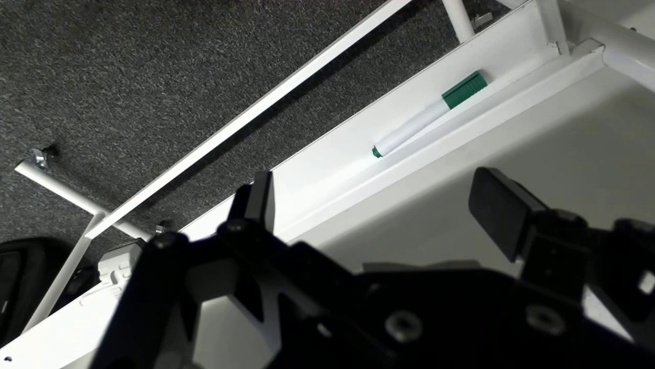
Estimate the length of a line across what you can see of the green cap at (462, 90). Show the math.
Real size ~ 4.3 cm
Edges: (446, 102), (482, 77)
Size in pixels = sqrt((482 - 446)**2 + (102 - 77)**2) = 44 px
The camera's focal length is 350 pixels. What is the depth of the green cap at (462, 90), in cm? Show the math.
Depth = focal length * real size / size in pixels = 350 * 4.3 / 44 = 34.2 cm
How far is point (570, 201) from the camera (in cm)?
53.6
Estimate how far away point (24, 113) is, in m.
1.069
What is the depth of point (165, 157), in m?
1.196
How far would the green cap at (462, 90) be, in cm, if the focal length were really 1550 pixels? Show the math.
Depth = focal length * real size / size in pixels = 1550 * 4.3 / 44 = 151.5 cm
